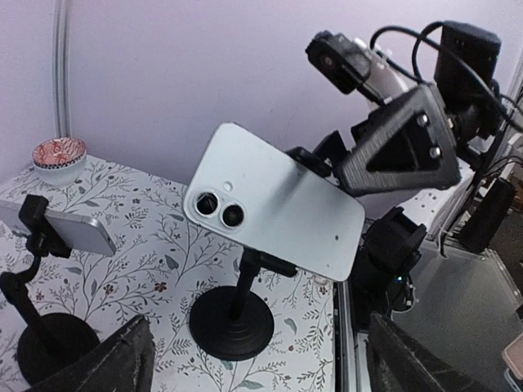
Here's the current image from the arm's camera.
Operator: In this wrist-cam shot, is the low black phone stand at (231, 322) on the left or the right side of the fingers?
Robot: left
